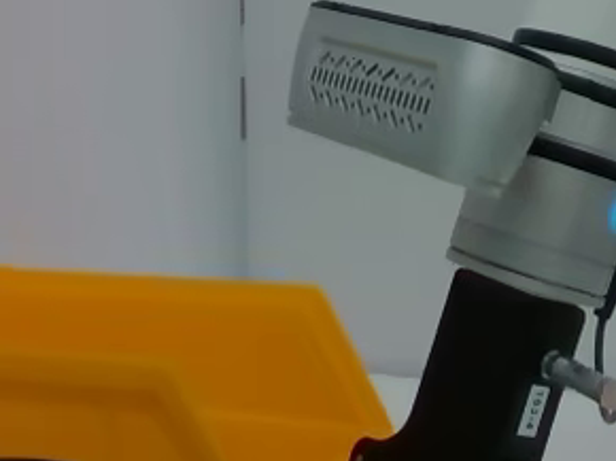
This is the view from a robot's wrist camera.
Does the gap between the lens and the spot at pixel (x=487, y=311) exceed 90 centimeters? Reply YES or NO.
NO.
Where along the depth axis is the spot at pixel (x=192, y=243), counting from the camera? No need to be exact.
~86 centimeters.
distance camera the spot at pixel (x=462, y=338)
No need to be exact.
~42 centimeters.
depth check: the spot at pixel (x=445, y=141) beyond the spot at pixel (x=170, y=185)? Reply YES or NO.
NO.
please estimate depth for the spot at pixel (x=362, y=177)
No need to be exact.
~89 centimeters.
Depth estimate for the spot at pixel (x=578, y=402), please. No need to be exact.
~81 centimeters.
